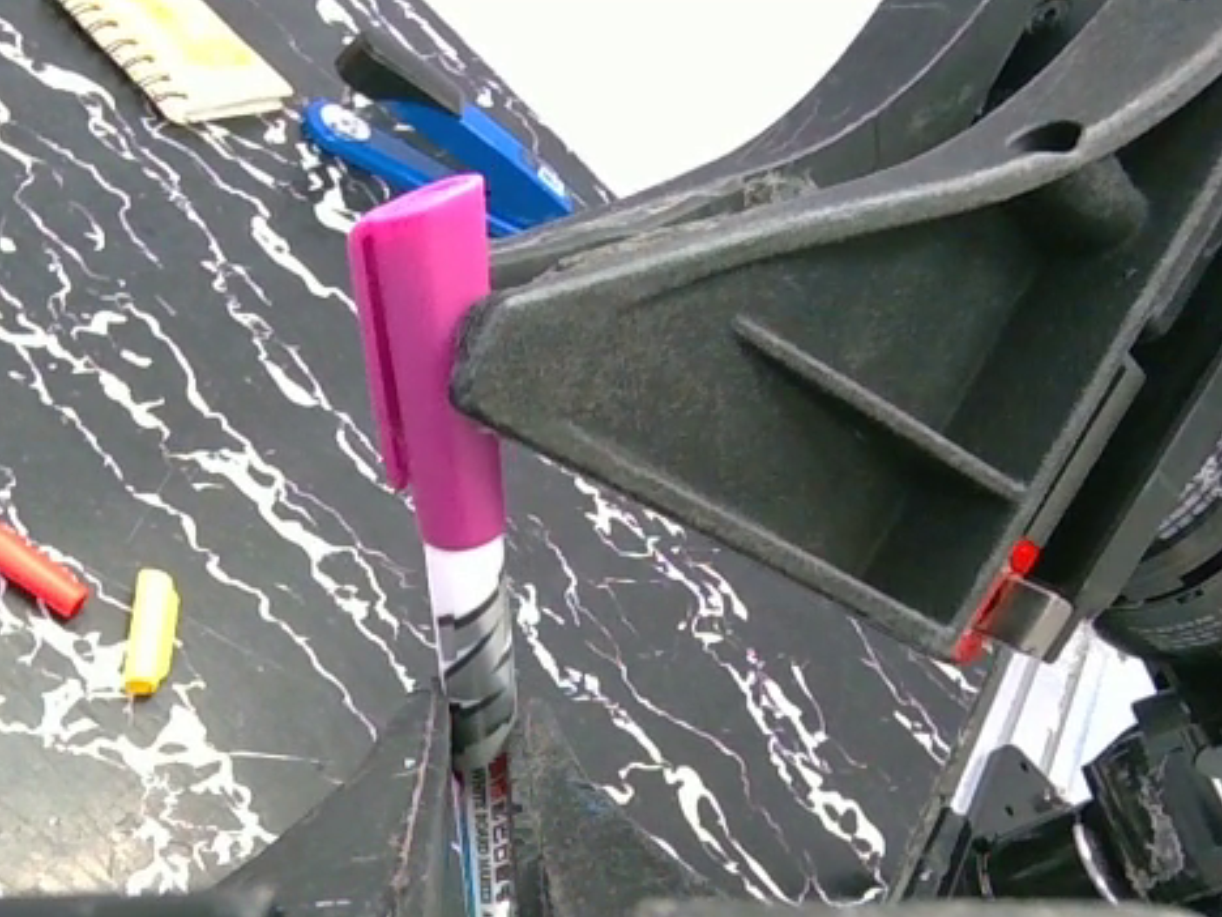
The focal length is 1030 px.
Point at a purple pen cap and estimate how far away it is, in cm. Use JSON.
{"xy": [421, 246], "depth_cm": 10.6}
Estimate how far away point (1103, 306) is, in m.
0.135
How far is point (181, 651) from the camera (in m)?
0.344
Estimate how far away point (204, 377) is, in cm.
41.5
